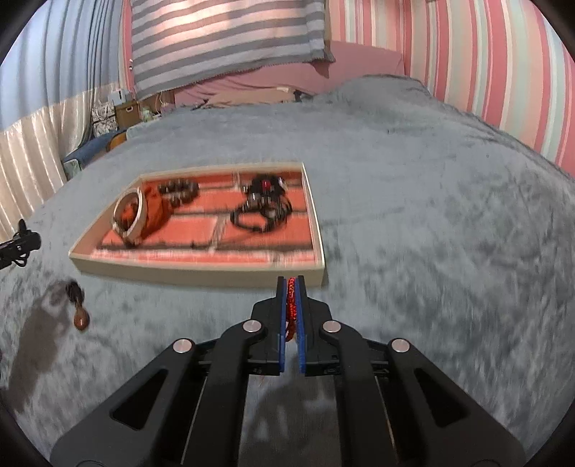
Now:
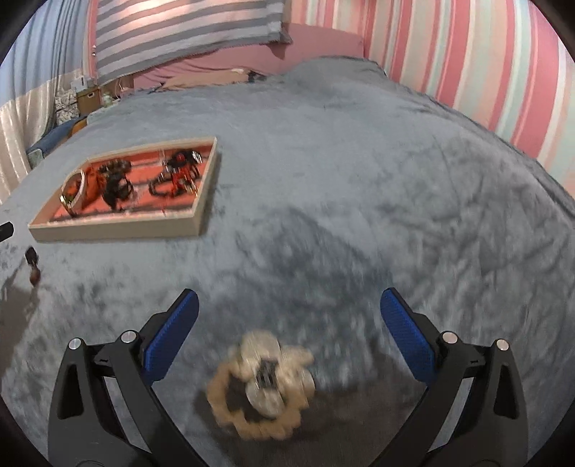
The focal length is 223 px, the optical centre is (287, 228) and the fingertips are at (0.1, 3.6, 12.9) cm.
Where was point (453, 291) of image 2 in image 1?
[540, 325]
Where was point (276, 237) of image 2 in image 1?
[407, 287]
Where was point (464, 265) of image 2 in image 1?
[546, 299]
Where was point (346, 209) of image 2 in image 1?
[455, 251]
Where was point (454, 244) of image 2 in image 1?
[539, 280]
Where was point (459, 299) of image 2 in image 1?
[543, 332]
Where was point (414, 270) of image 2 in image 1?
[513, 309]
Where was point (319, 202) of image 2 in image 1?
[432, 244]
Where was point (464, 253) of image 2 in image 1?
[546, 288]
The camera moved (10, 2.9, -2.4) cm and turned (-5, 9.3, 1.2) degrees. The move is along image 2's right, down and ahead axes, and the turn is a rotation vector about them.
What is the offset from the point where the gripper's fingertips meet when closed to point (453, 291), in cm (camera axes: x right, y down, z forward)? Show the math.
In image 1: (540, 325)
Lens distortion: too large to triangulate
Depth ≈ 18.3 cm
Right of the camera ≈ 17.9 cm
Down from the camera ≈ 6.7 cm
From the fingertips = (right, down, depth) - fingertips = (17.9, 6.7, 18.3) - (0.1, 3.6, 12.9) = (17.8, 3.1, 5.4) cm
Would the fingertips close on that exact spot? no
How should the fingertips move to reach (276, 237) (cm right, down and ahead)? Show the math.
In image 1: (407, 287)
Lens distortion: too large to triangulate
Depth ≈ 24.5 cm
Right of the camera = (x - centre x) * depth / focal length = (276 - 287) * 24.5 / 223 = -1.2 cm
Down from the camera = (y - centre y) * depth / focal length = (237 - 228) * 24.5 / 223 = 1.0 cm
From the fingertips = (right, down, depth) - fingertips = (-1.2, 1.0, 24.5) - (0.1, 3.6, 12.9) = (-1.3, -2.6, 11.6) cm
Would the fingertips close on that exact spot? no
